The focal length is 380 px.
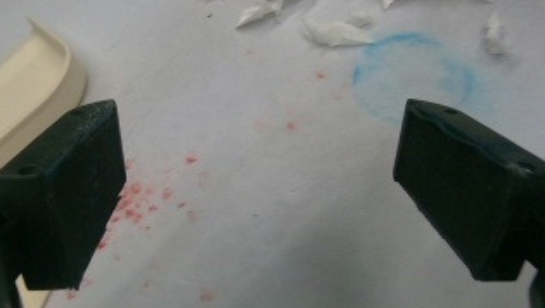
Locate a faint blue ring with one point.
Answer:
[416, 73]

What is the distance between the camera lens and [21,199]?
0.219ft

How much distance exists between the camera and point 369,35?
0.178m

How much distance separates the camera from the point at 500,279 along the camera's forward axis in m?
0.081

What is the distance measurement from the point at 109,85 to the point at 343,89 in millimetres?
127

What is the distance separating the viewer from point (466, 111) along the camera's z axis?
14.7 centimetres

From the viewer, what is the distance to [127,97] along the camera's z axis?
0.193 m

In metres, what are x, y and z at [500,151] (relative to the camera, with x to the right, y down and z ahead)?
(0.046, -0.001, 0.079)

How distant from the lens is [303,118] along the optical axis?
6.35 inches

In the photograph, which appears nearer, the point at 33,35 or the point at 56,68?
the point at 56,68

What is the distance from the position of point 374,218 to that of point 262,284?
45 mm

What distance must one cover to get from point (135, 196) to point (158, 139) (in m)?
0.030

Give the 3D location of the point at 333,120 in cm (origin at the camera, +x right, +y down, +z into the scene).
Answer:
(2.5, -1.4, 15.8)

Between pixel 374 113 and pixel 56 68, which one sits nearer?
pixel 374 113

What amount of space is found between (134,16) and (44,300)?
172 millimetres

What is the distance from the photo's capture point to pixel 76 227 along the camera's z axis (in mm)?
77

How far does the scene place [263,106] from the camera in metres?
0.170

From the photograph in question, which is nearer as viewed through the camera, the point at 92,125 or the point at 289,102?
the point at 92,125
